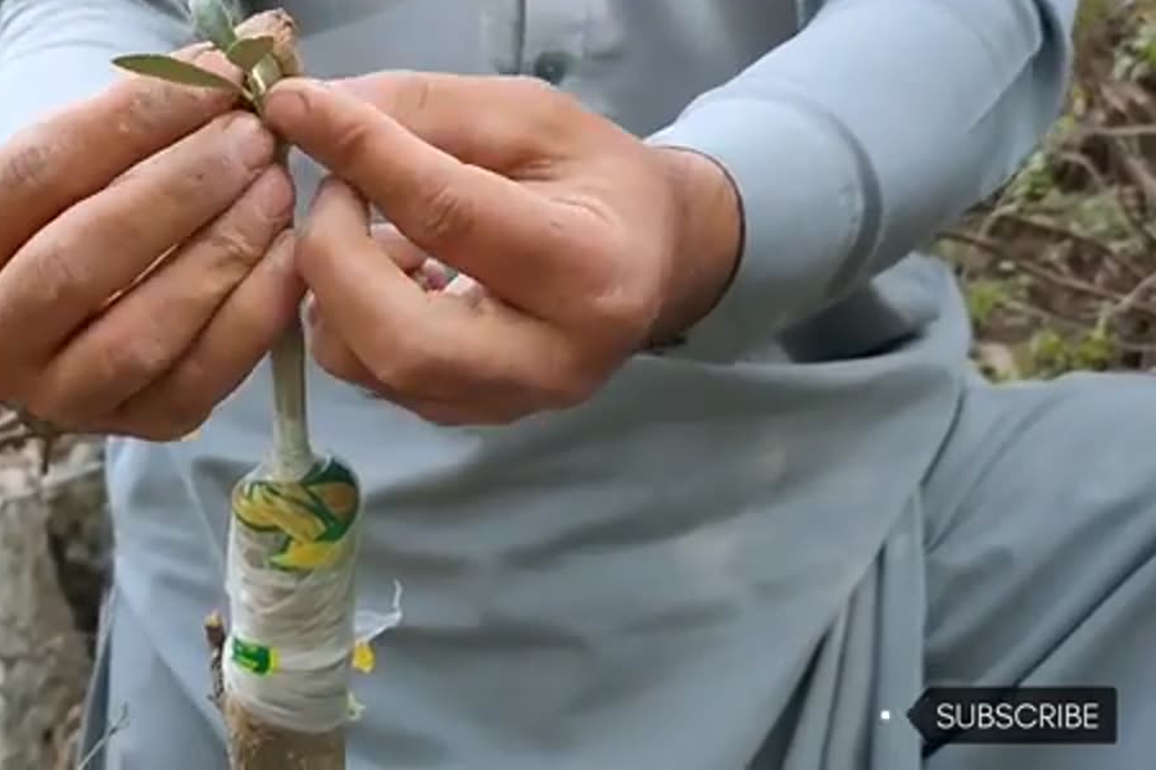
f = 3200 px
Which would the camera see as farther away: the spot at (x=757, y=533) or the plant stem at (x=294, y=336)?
the spot at (x=757, y=533)
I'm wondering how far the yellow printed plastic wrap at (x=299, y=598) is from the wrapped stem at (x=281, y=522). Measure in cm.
2.1 centimeters
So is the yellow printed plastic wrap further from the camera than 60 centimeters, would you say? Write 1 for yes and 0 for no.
1
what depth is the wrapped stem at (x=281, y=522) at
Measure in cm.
86.0 centimeters
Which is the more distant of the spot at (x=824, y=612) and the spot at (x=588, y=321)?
the spot at (x=824, y=612)
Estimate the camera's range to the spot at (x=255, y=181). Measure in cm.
83.5 centimeters
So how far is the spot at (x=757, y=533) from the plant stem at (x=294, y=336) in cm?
29.9 centimeters
